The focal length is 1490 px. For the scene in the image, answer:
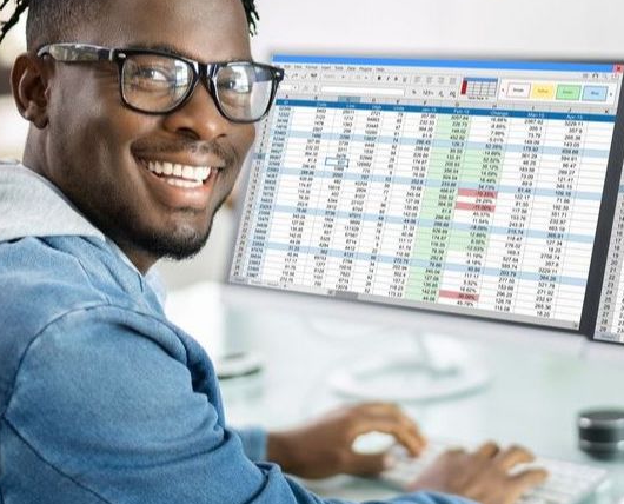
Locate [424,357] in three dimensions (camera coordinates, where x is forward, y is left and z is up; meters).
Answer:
(2.15, -0.16, -0.15)

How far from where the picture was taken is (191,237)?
1.44 m

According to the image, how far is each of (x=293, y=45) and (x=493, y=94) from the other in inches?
112

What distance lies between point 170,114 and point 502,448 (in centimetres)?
65

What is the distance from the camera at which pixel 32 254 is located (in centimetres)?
122

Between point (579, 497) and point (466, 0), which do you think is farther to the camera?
point (466, 0)

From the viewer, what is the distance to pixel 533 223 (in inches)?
69.8

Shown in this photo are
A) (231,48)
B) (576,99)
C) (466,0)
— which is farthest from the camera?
(466,0)

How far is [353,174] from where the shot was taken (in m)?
1.91

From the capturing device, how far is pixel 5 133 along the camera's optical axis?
145 inches

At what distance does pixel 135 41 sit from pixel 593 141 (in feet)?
2.08

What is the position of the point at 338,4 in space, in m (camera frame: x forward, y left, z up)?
(4.53, -0.08, 0.75)

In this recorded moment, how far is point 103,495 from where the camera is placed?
3.75 feet

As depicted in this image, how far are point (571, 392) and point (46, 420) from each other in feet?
3.45

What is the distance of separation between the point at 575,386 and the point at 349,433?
47 cm

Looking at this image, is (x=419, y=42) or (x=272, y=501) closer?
(x=272, y=501)

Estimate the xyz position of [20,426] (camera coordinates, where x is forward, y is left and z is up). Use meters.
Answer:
(1.13, 0.22, -0.13)

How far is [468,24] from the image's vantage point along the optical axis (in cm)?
415

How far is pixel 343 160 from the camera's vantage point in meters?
1.92

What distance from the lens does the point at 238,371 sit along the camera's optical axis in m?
2.11

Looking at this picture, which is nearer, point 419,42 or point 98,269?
point 98,269

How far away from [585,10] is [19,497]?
10.1ft

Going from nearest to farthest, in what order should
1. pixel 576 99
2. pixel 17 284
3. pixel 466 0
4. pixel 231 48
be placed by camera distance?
pixel 17 284
pixel 231 48
pixel 576 99
pixel 466 0
